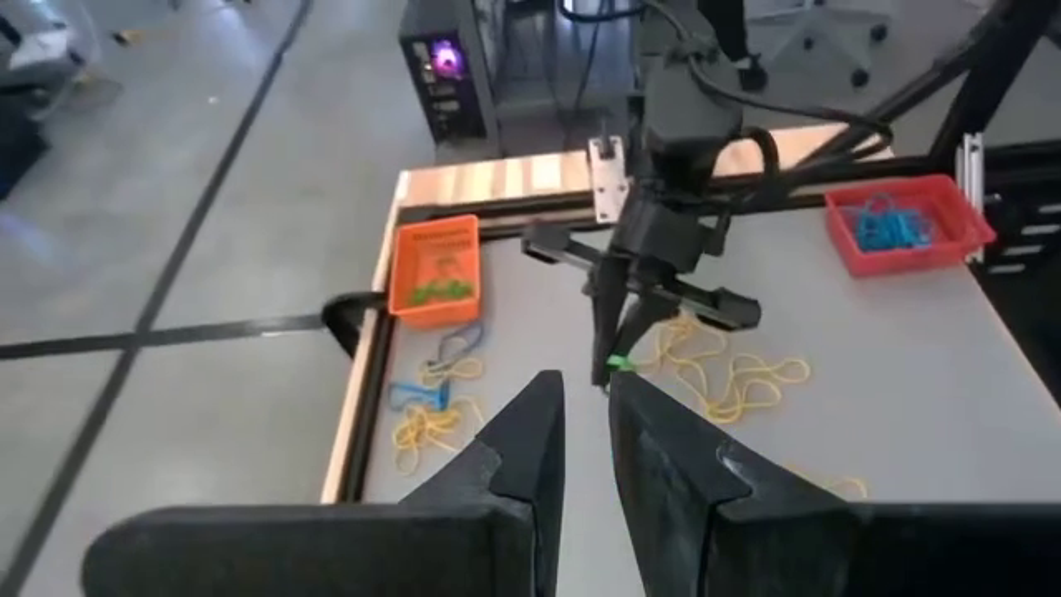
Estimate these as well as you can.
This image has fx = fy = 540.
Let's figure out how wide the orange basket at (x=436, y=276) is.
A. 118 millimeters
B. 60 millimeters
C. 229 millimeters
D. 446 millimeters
A. 118 millimeters
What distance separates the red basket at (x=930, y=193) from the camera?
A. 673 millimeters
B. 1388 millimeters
A. 673 millimeters
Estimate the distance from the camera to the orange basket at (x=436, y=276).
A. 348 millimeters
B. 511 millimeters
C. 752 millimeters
C. 752 millimeters
